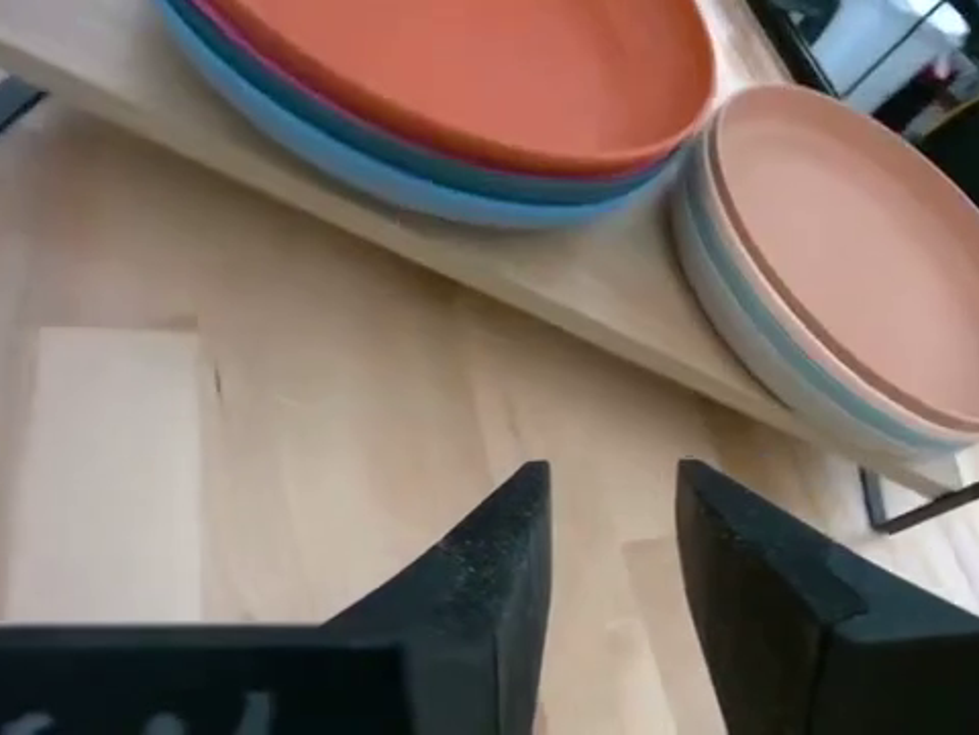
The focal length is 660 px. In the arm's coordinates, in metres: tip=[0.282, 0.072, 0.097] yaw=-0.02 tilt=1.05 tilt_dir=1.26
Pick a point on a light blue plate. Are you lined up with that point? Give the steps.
Light blue plate: at (926, 446)
Spot straight below the gripper: (417, 642)
Gap right in the image ~ 0.175 m
Gap up in the image ~ 0.079 m
Image right, in the arm's axes = (cos(yaw), sin(yaw)) = (cos(-0.02), sin(-0.02)) = (1.000, -0.020)
Image up, in the arm's axes = (-sin(yaw), cos(yaw)) = (0.020, 1.000)
Move = gap right * image right + gap up * image up = 0.175 * (1.000, -0.020) + 0.079 * (0.020, 1.000) = (0.177, 0.075) m
New position = tip + move = (0.282, 0.072) + (0.177, 0.075) = (0.459, 0.147) m
Distance to move = sqrt(0.177**2 + 0.075**2) = 0.192 m
Lined up (within 0.02 m)? 0.192 >= 0.02, so no
